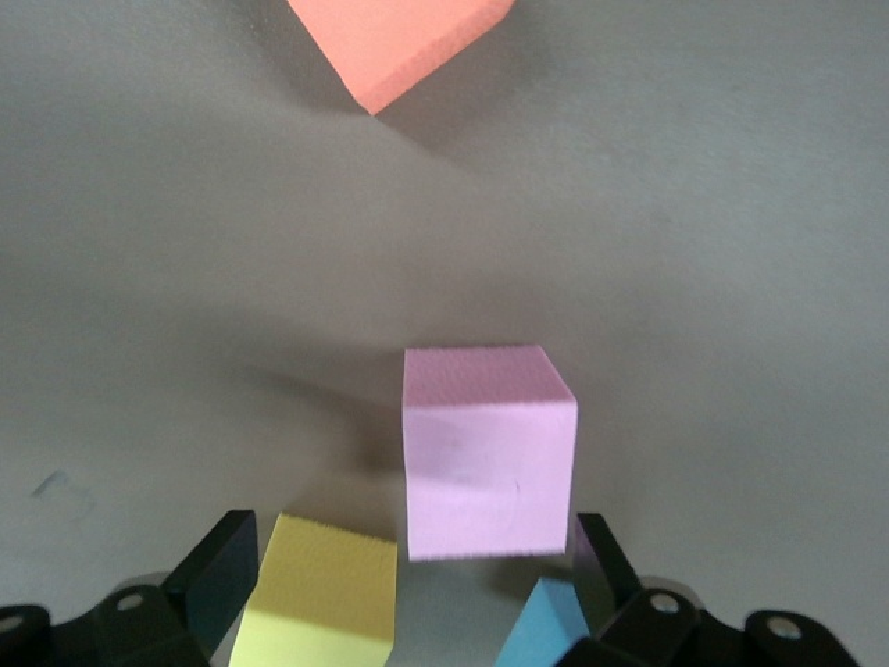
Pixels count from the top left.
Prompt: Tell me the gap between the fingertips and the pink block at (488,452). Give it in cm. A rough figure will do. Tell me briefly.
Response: Roughly 4 cm.

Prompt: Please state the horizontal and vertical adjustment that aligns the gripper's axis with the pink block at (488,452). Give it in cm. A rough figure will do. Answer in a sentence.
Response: In the end effector's frame, pointing the fingers straight at the pink block at (488,452) calls for a shift of 2 cm to the right and 2 cm up.

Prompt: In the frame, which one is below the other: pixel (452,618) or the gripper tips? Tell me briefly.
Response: In the frame, pixel (452,618) is below the gripper tips.

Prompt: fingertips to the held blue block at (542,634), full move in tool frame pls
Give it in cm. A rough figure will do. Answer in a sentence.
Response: You'd move 6 cm to the right, 9 cm down and 9 cm forward.

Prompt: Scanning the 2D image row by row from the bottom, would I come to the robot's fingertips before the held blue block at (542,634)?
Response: No.

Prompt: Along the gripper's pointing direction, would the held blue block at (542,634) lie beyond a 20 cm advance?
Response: No.

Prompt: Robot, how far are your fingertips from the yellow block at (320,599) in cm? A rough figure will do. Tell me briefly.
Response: Estimated at 9 cm.

